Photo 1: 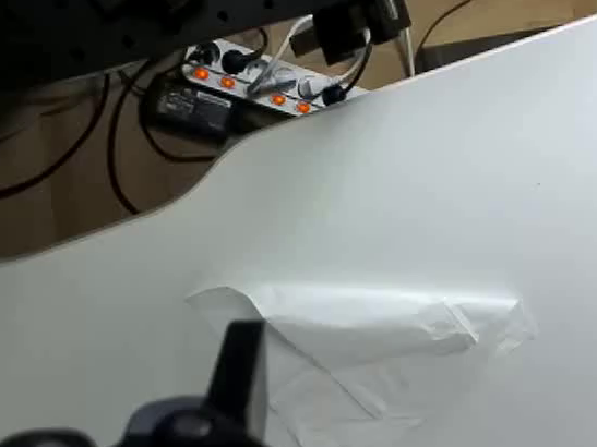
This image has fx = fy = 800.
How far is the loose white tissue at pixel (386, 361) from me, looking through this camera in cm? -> 64.4
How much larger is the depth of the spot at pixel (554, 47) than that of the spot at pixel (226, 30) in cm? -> 13.2
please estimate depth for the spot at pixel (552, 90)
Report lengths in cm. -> 64.6
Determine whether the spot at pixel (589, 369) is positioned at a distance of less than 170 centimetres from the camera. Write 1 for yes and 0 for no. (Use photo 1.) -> 1
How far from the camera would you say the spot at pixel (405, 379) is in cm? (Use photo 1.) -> 65.2
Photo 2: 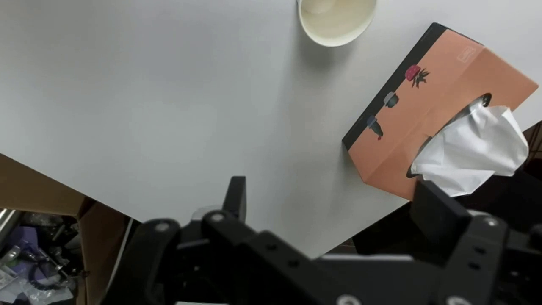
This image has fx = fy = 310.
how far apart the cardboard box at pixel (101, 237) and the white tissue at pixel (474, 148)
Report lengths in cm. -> 120.4
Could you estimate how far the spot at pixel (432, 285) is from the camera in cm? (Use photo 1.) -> 64.7
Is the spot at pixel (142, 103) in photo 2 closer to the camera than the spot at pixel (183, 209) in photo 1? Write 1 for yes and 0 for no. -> 1
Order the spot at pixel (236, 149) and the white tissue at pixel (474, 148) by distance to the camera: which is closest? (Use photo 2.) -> white tissue at pixel (474, 148)
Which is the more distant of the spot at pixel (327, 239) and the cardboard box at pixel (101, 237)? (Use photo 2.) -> cardboard box at pixel (101, 237)
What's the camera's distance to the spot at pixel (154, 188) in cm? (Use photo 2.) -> 60.5
